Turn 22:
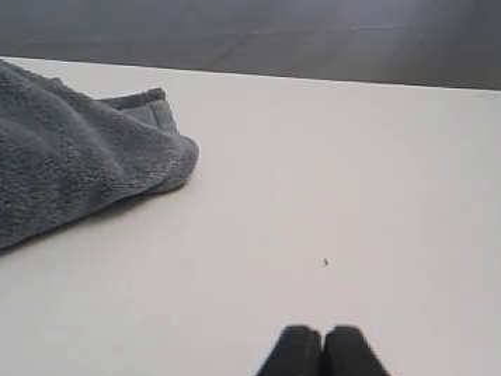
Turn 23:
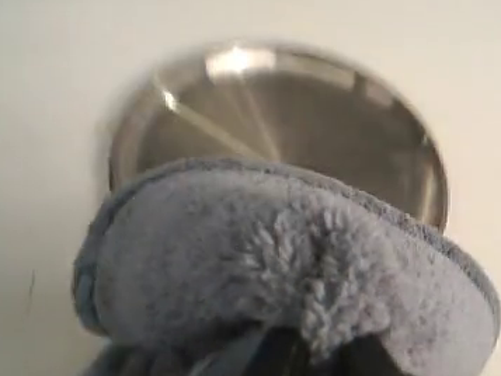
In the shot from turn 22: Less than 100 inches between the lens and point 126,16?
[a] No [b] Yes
b
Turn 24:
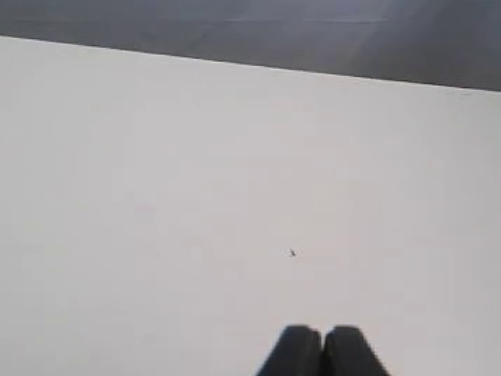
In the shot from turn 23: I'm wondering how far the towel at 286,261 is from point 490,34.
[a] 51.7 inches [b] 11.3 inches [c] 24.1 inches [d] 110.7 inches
c
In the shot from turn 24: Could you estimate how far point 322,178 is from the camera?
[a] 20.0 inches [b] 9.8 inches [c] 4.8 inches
a
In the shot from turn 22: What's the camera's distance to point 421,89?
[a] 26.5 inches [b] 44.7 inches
a
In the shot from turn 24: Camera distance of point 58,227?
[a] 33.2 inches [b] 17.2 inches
b
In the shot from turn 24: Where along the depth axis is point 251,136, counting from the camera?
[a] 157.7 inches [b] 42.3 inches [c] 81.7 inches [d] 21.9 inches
d
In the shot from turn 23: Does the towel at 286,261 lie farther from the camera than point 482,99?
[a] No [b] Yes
a
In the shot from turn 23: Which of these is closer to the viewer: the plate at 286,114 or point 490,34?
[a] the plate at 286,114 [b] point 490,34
a
